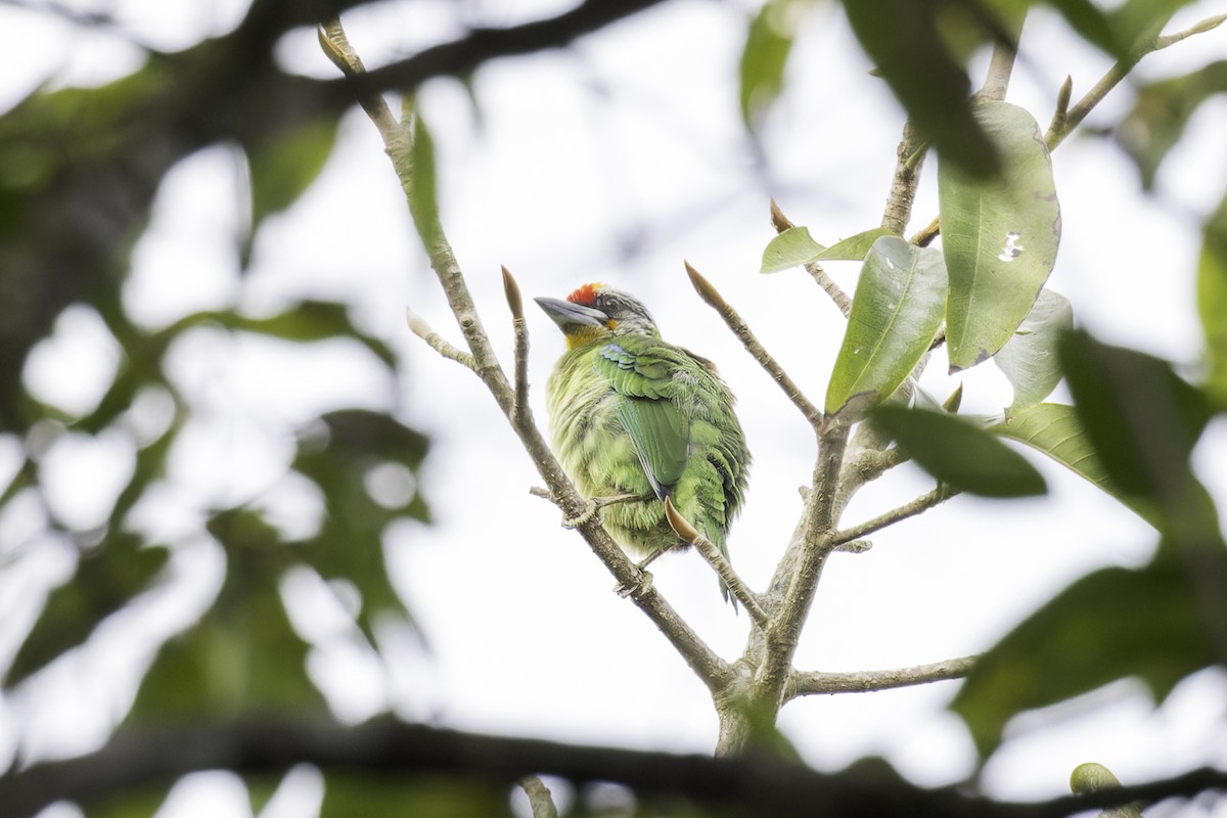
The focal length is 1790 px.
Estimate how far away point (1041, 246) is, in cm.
80.1
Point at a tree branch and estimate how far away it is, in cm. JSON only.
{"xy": [510, 401], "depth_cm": 109.1}
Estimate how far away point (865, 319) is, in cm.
78.9
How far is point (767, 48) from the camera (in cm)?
82.8
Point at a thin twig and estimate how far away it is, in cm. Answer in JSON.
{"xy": [875, 678], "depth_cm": 110.3}
